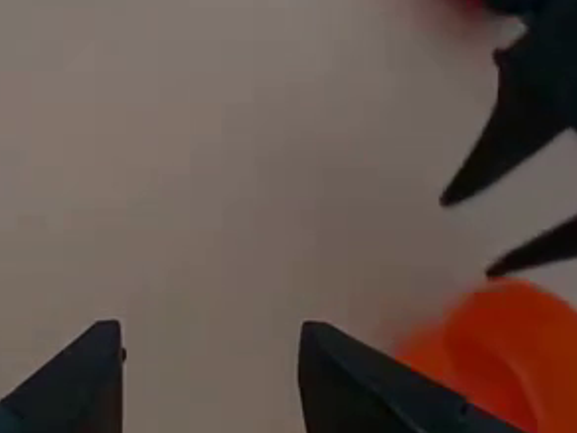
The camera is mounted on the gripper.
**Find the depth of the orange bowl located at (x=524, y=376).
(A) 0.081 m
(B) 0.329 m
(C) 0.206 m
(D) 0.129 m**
B

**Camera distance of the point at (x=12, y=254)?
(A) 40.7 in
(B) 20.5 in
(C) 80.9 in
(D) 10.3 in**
D

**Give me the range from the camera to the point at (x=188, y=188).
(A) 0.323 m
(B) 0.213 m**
A

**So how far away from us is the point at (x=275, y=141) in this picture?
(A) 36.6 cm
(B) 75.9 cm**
A

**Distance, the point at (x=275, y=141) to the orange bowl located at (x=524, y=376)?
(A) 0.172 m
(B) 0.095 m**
A

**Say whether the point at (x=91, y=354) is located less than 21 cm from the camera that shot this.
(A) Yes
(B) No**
A

